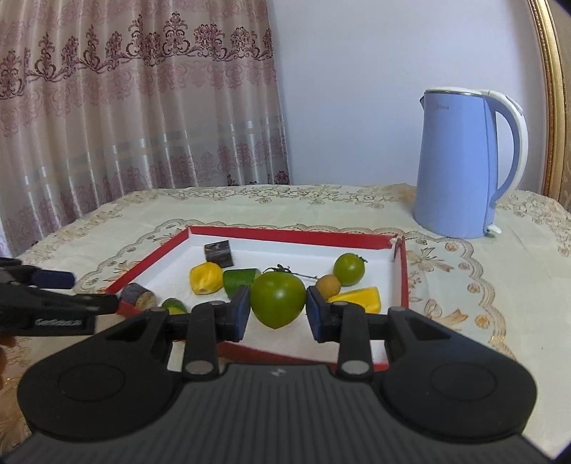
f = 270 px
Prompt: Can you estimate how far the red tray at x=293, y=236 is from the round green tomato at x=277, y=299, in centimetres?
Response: Roughly 22.9 centimetres.

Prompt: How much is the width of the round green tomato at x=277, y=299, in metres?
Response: roughly 0.031 metres

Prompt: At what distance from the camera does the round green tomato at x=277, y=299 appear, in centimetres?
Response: I'd estimate 13.1 centimetres.

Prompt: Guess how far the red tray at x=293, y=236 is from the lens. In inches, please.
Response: Maybe 14.1 inches.

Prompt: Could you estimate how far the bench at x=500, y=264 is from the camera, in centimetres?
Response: Somewhere near 26.6 centimetres.

